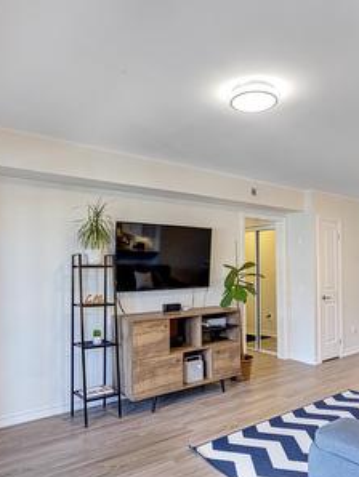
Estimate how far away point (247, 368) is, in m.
4.54
